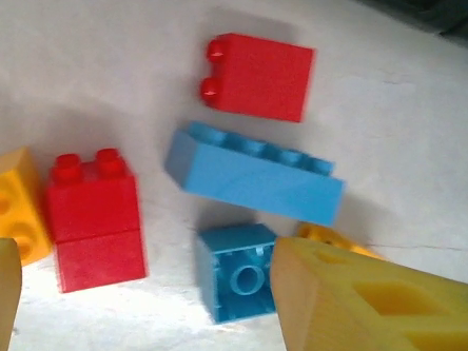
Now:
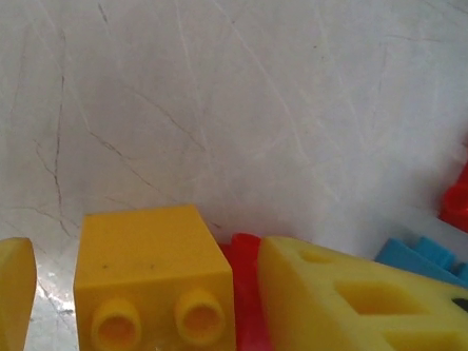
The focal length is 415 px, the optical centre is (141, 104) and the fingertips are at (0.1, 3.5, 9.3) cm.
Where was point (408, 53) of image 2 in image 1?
out of view
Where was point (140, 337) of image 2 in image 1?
out of view
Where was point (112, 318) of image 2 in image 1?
out of view
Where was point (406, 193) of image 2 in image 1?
[175, 95]
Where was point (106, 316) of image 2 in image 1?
out of view
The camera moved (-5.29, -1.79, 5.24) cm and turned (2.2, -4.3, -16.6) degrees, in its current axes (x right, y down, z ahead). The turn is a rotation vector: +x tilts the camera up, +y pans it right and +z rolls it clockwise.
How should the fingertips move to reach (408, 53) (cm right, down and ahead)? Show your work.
In image 1: out of view, so can't triangulate
Estimated depth ~ 12.0 cm
Right of the camera = (x - centre x) * depth / focal length = (408 - 141) * 12.0 / 415 = 7.7 cm
Down from the camera = (y - centre y) * depth / focal length = (53 - 104) * 12.0 / 415 = -1.5 cm
From the fingertips = (right, down, depth) - fingertips = (7.7, -1.5, 12.0) - (0.1, 3.5, 9.3) = (7.6, -5.0, 2.7) cm
Between the fingers? no
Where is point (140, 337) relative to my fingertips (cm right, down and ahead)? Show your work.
In image 1: out of view, so can't triangulate
Estimated depth ~ 7.9 cm
Right of the camera = (x - centre x) * depth / focal length = (140 - 141) * 7.9 / 415 = 0.0 cm
Down from the camera = (y - centre y) * depth / focal length = (337 - 104) * 7.9 / 415 = 4.4 cm
From the fingertips = (right, down, depth) - fingertips = (0.0, 4.4, 7.9) - (0.1, 3.5, 9.3) = (-0.1, 0.9, -1.4) cm
Between the fingers? yes
